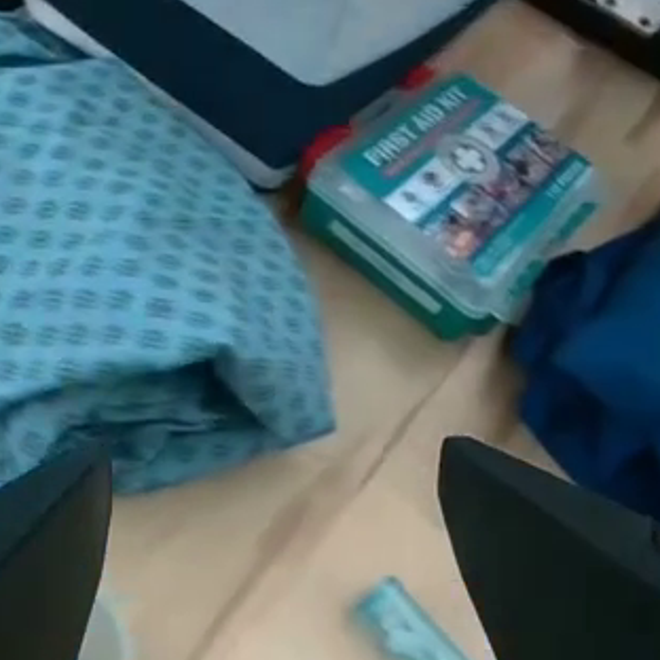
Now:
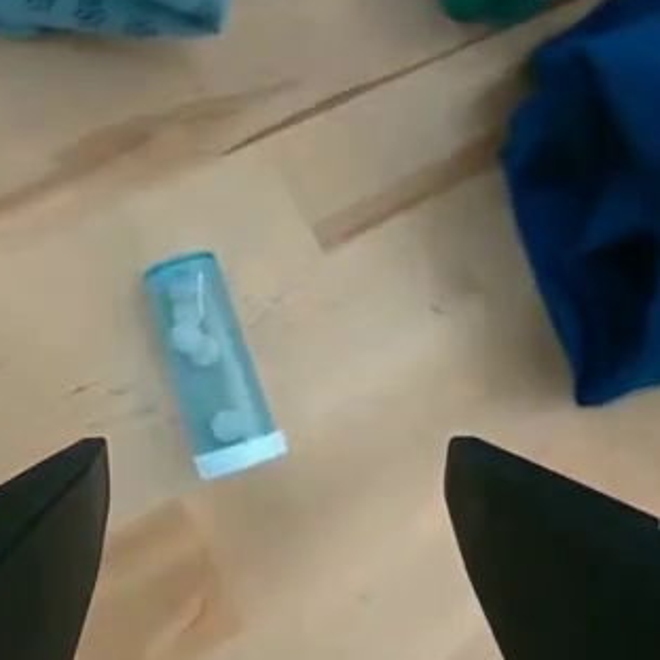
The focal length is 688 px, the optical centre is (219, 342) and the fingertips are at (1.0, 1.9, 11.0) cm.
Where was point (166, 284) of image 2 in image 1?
[372, 608]
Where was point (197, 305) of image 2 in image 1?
[397, 613]
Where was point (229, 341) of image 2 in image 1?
[427, 628]
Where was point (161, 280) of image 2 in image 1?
[370, 606]
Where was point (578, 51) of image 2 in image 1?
[552, 363]
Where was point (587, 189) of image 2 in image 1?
[591, 430]
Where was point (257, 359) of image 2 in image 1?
[450, 633]
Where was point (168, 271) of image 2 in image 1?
[373, 600]
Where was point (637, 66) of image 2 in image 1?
[594, 366]
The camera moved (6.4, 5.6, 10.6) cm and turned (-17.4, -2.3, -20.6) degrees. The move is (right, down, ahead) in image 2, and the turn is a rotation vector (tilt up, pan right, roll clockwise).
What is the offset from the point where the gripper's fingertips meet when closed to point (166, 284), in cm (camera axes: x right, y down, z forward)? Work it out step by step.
Same point in image 1: (372, 608)
Lens distortion: small
Without the rotation = (372, 608) rotated by (17.4, 2.3, 20.6) degrees = (327, 430)
Disparity in x = 327 - 166 = 161 px
Pixels from centre = 327 - 219 = 108 px
Depth = (focal length * move right - pixels from centre * move ahead) / disparity = (688 * 6.4 - 108 * 10.6) / 161 = (4403.2 - 1144.8) / 161 = 3258.4 / 161 = 20.2 cm
Right of the camera = (x - centre x) * depth / focal length = (166 - 219) * 20.2 / 688 = -1.6 cm
Down from the camera = (y - centre y) * depth / focal length = (284 - 342) * 20.2 / 688 = -1.7 cm
Offset = (right, down, depth) - fingertips = (-1.6, -1.7, 20.2) - (1.0, 1.9, 11.0) = (-2.6, -3.6, 9.2) cm
Would the fingertips close on that exact spot? no
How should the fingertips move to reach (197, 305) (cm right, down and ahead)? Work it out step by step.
Same point in image 1: (397, 613)
Lens distortion: small
Without the rotation = (397, 613) rotated by (17.4, 2.3, 20.6) degrees = (347, 442)
Disparity in x = 347 - 197 = 150 px
Pixels from centre = 347 - 219 = 128 px
Depth = (focal length * move right - pixels from centre * move ahead) / disparity = (688 * 6.4 - 128 * 10.6) / 150 = (4403.2 - 1356.8) / 150 = 3046.4 / 150 = 20.3 cm
Right of the camera = (x - centre x) * depth / focal length = (197 - 219) * 20.3 / 688 = -0.6 cm
Down from the camera = (y - centre y) * depth / focal length = (305 - 342) * 20.3 / 688 = -1.1 cm
Offset = (right, down, depth) - fingertips = (-0.6, -1.1, 20.3) - (1.0, 1.9, 11.0) = (-1.6, -3.0, 9.3) cm
Would the fingertips close on that exact spot? no
